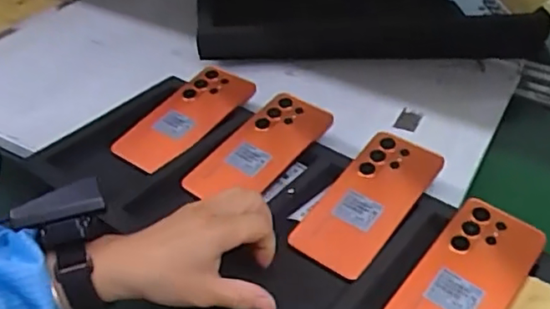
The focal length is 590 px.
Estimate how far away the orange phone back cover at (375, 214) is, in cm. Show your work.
Endpoints: (412, 143), (317, 262)
Physical span ~ 14.6 cm
Span in pixels = sqrt((412 - 317)**2 + (262 - 143)**2) = 152 px
Distance = focal length * physical span / span in pixels = 590 * 14.6 / 152 = 56.7 cm
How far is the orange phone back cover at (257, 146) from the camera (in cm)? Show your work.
Endpoints: (200, 198), (307, 102)
Physical span ~ 14.9 cm
Span in pixels = sqrt((307 - 200)**2 + (198 - 102)**2) = 144 px
Distance = focal length * physical span / span in pixels = 590 * 14.9 / 144 = 61.0 cm
